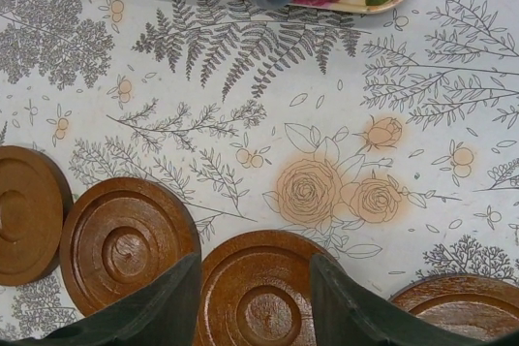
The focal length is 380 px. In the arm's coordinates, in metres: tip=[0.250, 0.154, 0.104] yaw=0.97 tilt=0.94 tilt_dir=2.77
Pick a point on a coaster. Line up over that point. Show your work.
Coaster: pixel (129, 229)
Going straight down, the gripper lands at: (297, 249)
Error right in the picture ≈ -0.121 m
Error up in the picture ≈ 0.012 m
Picture right, in the arm's axes = (cos(yaw), sin(yaw)) = (cos(0.97), sin(0.97)) = (0.565, 0.825)
Picture up, in the arm's axes = (-sin(yaw), cos(yaw)) = (-0.825, 0.565)
Move = error right × picture right + error up × picture up = -0.121 × (0.565, 0.825) + 0.012 × (-0.825, 0.565) = (-0.078, -0.093) m
Target = tip + move = (0.250, 0.154) + (-0.078, -0.093) = (0.172, 0.061) m
Length of the move = √((-0.078)² + (-0.093)²) = 0.121 m
Lined up to begin with (within 0.02 m)? 0.121 ≥ 0.02, so no
